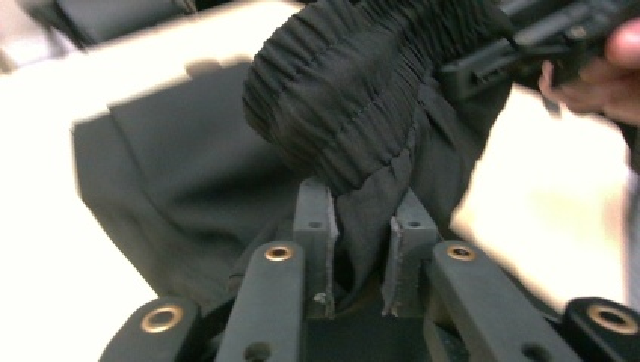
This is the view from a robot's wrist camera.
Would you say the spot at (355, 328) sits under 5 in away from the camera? No.
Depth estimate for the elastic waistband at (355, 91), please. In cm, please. The elastic waistband at (355, 91) has a depth from the camera of 10.0 cm.
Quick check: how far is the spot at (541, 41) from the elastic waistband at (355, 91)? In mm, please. The 3D distance between the spot at (541, 41) and the elastic waistband at (355, 91) comes to 133 mm.
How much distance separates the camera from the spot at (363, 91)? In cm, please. Looking through the camera, the spot at (363, 91) is about 10.3 cm away.
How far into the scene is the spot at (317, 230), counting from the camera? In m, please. From the viewpoint of this photo, the spot at (317, 230) is 0.080 m away.
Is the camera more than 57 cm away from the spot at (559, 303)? No.
